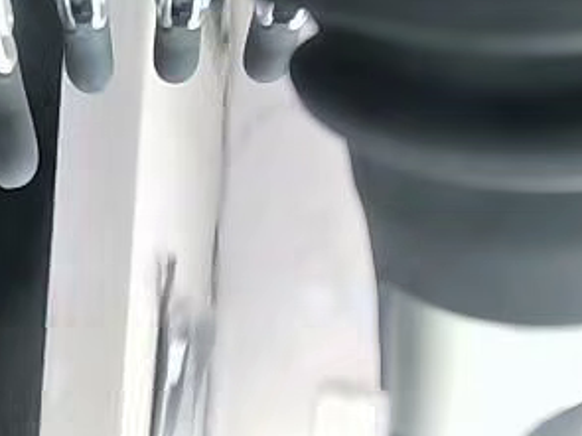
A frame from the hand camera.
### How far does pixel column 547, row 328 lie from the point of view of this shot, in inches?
4.6 inches

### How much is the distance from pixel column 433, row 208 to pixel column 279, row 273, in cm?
74.5 centimeters

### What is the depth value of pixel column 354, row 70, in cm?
8.6 centimeters

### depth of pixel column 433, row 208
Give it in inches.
4.0 inches

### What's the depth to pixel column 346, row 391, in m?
0.830 meters

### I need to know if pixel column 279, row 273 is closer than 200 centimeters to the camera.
Yes

